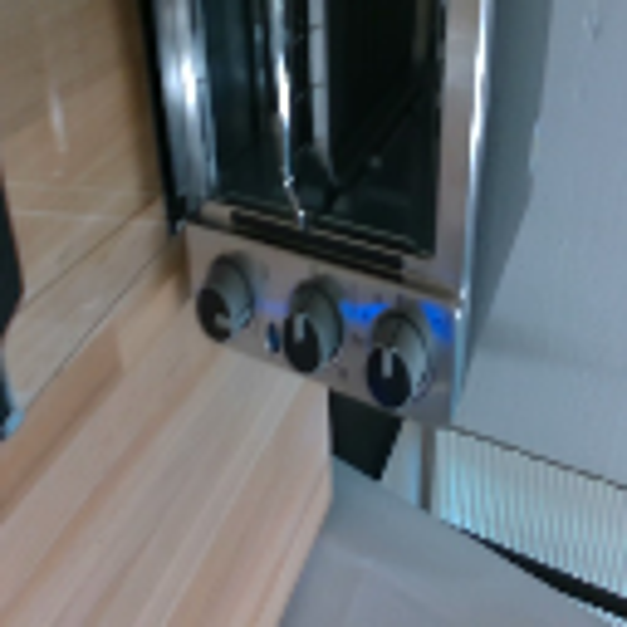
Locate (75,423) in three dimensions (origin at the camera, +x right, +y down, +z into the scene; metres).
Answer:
(-0.148, 0.052, 0.378)

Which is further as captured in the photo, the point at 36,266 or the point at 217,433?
the point at 217,433

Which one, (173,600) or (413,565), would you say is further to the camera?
(413,565)

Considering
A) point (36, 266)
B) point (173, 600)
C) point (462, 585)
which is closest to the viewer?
point (36, 266)

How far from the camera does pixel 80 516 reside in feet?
1.288

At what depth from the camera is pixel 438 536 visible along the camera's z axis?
732 millimetres

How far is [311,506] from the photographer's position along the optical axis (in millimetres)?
715

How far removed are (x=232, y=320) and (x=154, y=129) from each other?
10.7 centimetres

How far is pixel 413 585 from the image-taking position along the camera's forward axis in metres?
0.697

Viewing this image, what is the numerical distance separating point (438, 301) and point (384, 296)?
33mm

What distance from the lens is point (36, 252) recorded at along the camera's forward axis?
13.17 inches

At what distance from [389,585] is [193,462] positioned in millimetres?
309

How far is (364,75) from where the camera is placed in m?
0.449

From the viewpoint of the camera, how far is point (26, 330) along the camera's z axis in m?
0.335

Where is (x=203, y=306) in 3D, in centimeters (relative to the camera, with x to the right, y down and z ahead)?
(-7.4, -0.3, 40.4)

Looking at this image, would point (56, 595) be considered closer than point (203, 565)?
Yes

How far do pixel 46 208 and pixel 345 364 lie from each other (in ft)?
0.622

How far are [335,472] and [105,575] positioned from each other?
1.348 feet

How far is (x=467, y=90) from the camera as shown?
31.5 cm

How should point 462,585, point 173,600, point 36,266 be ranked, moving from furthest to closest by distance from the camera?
point 462,585, point 173,600, point 36,266

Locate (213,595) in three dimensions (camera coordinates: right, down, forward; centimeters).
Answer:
(-9.1, 19.1, 54.8)

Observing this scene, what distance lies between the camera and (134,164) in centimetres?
39.0

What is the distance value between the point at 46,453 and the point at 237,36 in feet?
0.782
